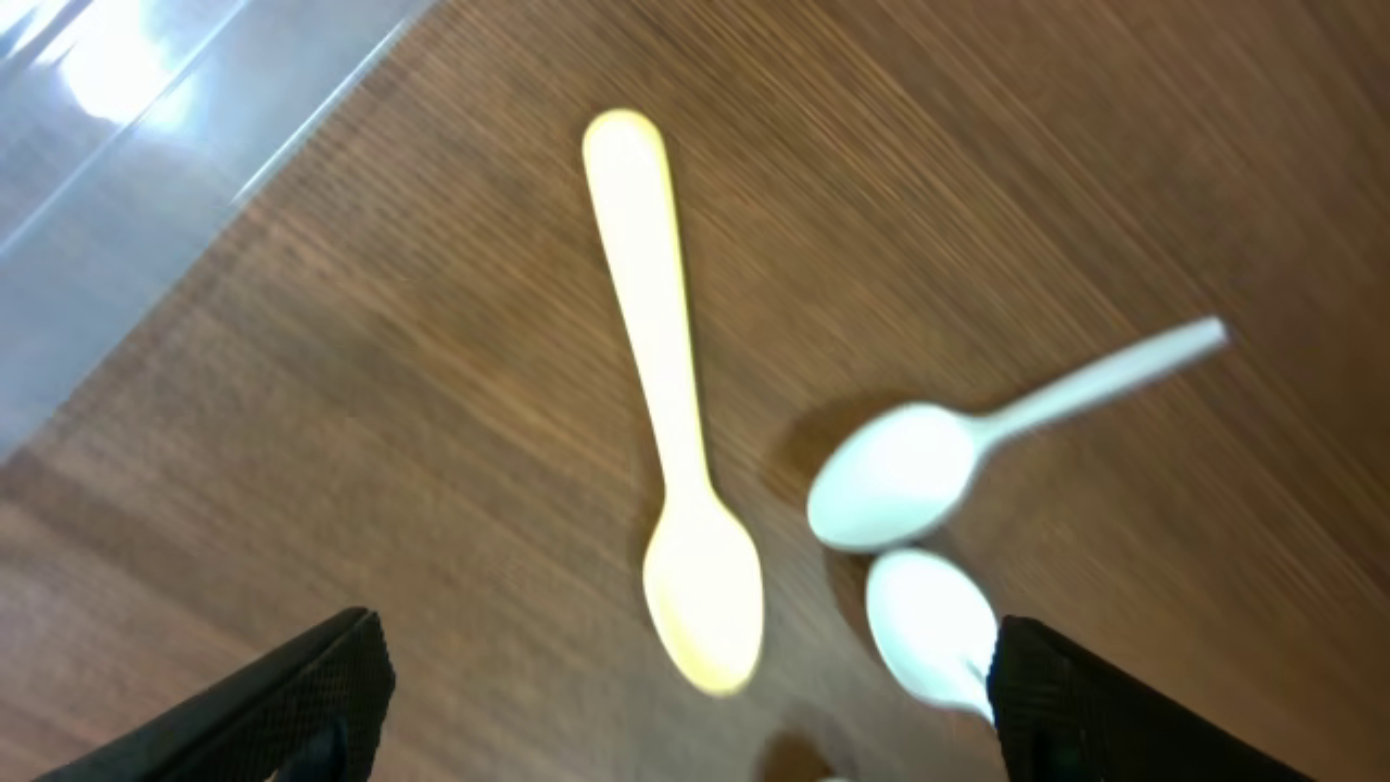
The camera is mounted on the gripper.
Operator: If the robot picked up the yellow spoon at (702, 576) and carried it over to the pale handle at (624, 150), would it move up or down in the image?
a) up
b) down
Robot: a)
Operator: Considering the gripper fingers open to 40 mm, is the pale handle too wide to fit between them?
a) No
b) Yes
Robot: a)
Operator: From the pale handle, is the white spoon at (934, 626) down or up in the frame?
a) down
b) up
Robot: a)
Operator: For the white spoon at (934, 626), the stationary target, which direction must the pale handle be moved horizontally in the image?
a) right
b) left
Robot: a)
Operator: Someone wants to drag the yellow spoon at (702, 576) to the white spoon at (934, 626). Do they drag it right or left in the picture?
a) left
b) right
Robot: b)
